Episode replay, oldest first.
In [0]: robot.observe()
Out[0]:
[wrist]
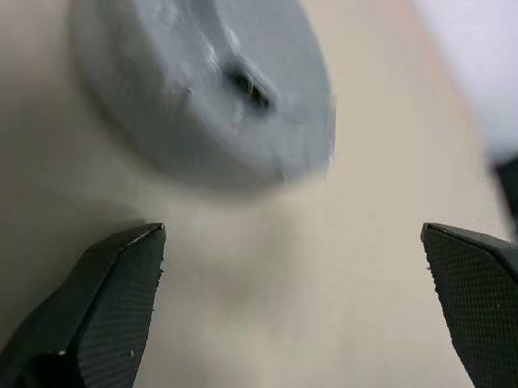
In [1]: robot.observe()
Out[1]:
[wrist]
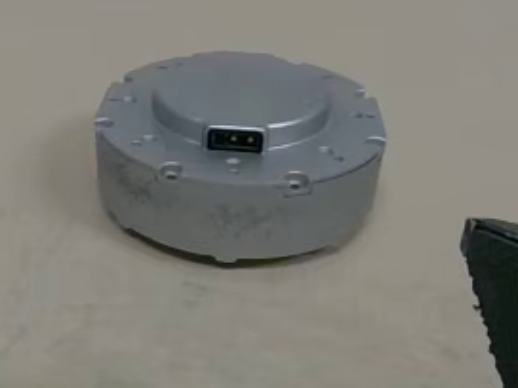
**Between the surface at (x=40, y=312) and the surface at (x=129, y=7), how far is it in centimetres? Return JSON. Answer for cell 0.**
{"answer_cm": 5.8}

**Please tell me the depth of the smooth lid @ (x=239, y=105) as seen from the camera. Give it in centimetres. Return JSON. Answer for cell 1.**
{"answer_cm": 21.5}

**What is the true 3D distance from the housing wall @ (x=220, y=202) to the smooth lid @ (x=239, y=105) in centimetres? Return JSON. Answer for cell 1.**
{"answer_cm": 3.1}

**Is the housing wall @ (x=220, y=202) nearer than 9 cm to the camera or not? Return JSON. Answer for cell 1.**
{"answer": false}

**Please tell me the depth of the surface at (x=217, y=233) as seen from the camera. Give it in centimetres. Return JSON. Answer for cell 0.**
{"answer_cm": 11.3}

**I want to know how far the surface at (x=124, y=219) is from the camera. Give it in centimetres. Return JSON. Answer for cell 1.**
{"answer_cm": 21.7}

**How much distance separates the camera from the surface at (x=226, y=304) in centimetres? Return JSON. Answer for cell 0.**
{"answer_cm": 11.0}

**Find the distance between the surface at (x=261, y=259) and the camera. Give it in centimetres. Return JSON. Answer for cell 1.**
{"answer_cm": 21.8}

